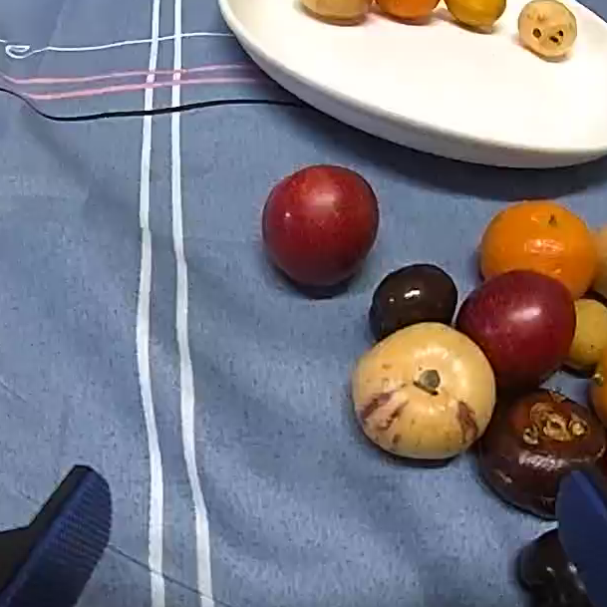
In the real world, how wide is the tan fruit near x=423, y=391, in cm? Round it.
About 4 cm.
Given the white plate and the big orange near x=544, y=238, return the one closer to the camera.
The big orange.
